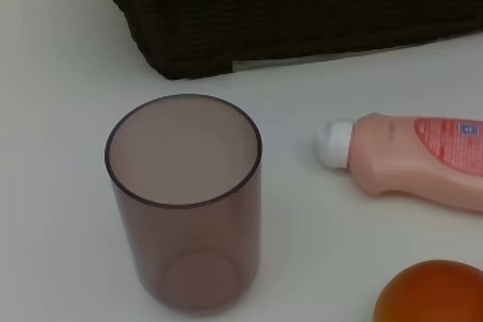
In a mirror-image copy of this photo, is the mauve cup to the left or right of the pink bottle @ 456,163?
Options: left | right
right

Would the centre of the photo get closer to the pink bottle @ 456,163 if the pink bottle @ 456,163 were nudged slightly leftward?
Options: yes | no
yes

